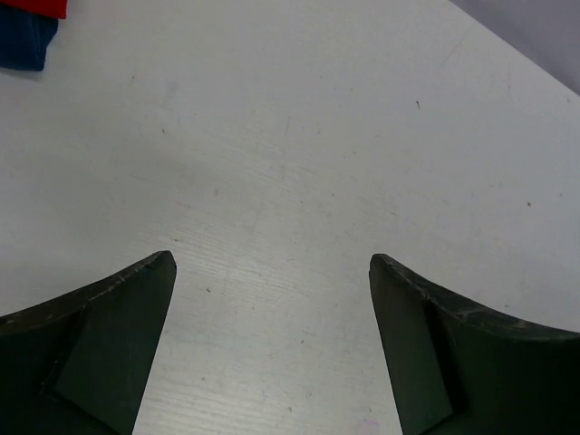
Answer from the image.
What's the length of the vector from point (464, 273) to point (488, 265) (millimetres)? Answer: 42
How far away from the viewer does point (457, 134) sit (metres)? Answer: 0.42
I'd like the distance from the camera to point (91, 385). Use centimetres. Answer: 9
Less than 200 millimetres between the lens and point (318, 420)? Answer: no
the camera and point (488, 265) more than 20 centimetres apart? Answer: yes
